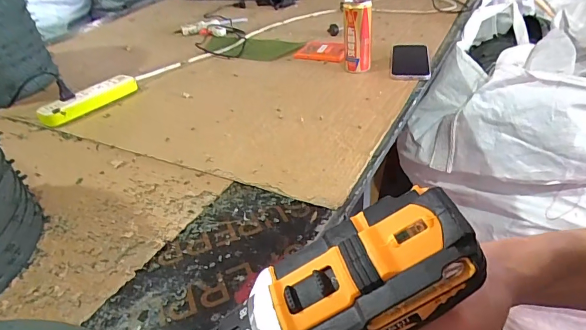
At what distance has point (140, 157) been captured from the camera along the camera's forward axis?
2.242 ft

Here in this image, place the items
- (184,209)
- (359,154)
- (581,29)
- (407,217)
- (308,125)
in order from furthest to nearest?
(581,29) → (308,125) → (359,154) → (184,209) → (407,217)

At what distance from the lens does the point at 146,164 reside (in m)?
0.67

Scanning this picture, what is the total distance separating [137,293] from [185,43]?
0.98 m

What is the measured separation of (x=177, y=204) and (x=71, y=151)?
29.8 centimetres

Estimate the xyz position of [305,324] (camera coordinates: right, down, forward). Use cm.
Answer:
(0.6, 7.4, 18.7)

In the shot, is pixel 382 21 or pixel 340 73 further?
pixel 382 21

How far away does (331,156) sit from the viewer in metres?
0.63

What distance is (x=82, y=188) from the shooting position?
627 millimetres

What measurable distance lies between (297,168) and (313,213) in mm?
94

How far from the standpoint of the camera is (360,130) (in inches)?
27.04

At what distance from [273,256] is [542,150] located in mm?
583

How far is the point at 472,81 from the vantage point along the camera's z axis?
953 mm

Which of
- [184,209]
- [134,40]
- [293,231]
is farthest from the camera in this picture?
[134,40]

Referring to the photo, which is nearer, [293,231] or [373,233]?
[373,233]

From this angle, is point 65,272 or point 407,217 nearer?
point 407,217

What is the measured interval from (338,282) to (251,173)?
432 mm

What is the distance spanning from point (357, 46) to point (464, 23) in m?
0.39

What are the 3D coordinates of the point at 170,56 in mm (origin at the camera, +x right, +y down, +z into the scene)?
(-383, -341, 1252)

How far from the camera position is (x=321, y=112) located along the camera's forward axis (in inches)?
29.33

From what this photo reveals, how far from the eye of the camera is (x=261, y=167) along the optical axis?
2.028 feet

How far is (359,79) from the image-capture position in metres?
0.87

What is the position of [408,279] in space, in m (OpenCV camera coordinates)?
(0.051, 0.051, 0.177)
